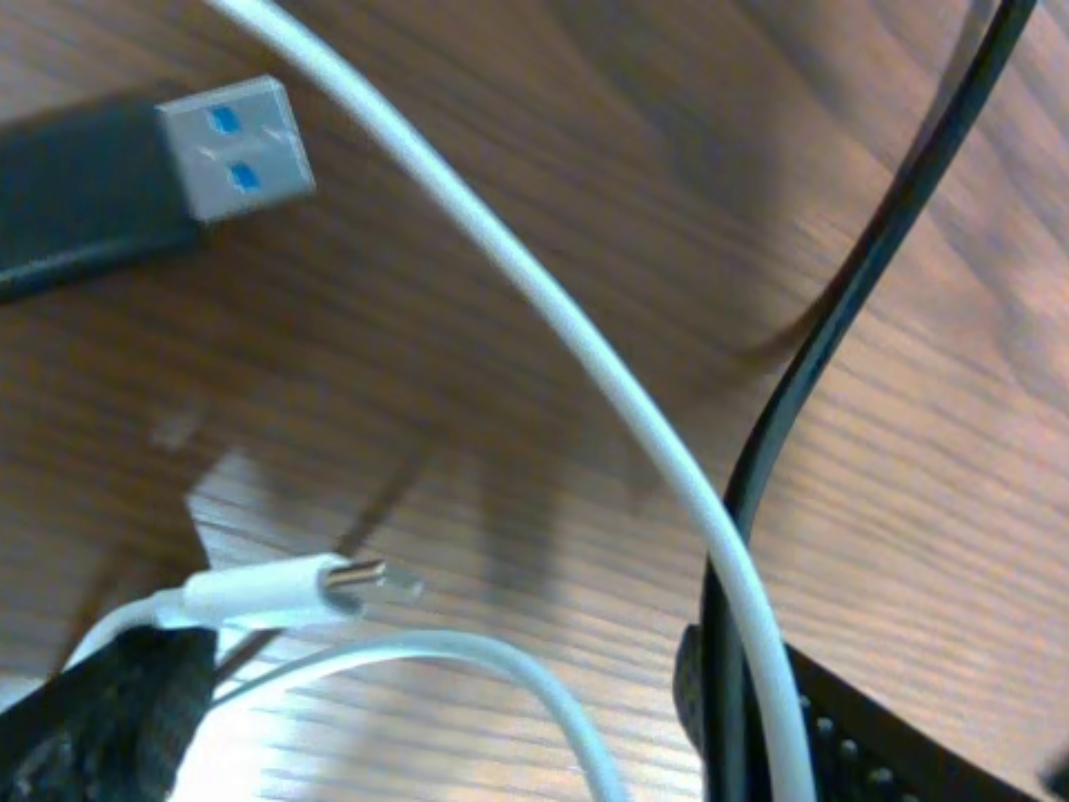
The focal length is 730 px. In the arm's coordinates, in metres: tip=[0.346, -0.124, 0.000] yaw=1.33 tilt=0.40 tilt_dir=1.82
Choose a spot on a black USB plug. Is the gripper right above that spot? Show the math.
Black USB plug: pixel (41, 201)
Going straight down, the gripper lands at: (407, 607)
Gap right in the image ≈ -0.041 m
Gap up in the image ≈ 0.058 m
Image right, in the arm's axes = (cos(yaw), sin(yaw)) = (cos(1.33), sin(1.33)) = (0.238, 0.971)
Image up, in the arm's axes = (-sin(yaw), cos(yaw)) = (-0.971, 0.238)
Move = gap right · image right + gap up · image up = -0.041 · (0.238, 0.971) + 0.058 · (-0.971, 0.238) = (-0.066, -0.026) m
Goal = tip + move = (0.346, -0.124) + (-0.066, -0.026) = (0.280, -0.150) m
Length of the move = √((-0.066)² + (-0.026)²) = 0.071 m
Lined up (within 0.02 m)? 0.071 ≥ 0.02, so no
